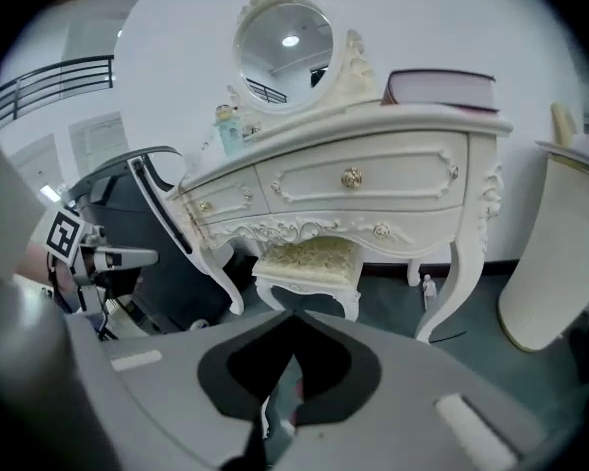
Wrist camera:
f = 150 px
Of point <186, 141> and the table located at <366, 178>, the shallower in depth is the table located at <366, 178>.
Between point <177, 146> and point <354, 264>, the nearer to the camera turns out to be point <354, 264>.
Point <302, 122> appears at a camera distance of 18.3 in.
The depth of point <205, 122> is 26.7 in.
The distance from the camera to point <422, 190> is 7.4 in.
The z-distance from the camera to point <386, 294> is 27.7 in.
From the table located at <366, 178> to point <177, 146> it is 49.7 in.
